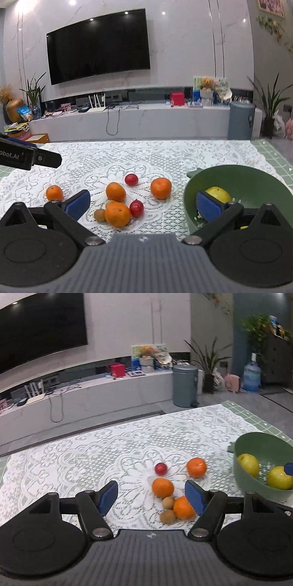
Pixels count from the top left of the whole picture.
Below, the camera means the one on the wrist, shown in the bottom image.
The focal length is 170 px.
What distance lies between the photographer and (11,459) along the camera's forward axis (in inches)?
18.50

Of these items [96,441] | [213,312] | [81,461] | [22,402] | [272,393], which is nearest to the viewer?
[81,461]

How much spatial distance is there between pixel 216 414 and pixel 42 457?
2.175 feet

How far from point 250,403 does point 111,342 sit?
1723 millimetres

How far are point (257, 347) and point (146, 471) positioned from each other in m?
2.71

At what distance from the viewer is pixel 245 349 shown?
2027 mm

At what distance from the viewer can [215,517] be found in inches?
2.73

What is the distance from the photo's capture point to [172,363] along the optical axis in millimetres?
1774

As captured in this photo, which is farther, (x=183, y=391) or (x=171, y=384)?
(x=171, y=384)

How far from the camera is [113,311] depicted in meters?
1.32

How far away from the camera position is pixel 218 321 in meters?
1.69

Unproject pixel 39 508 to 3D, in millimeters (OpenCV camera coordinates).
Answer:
(-61, 38, 75)

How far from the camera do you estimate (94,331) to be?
1366 millimetres

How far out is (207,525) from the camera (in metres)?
0.06

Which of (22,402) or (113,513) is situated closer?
(113,513)

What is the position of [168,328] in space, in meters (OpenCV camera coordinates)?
(0.246, -1.272, 1.599)

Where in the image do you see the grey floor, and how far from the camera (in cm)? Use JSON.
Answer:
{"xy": [274, 400], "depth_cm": 182.4}

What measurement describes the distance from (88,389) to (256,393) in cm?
223.4
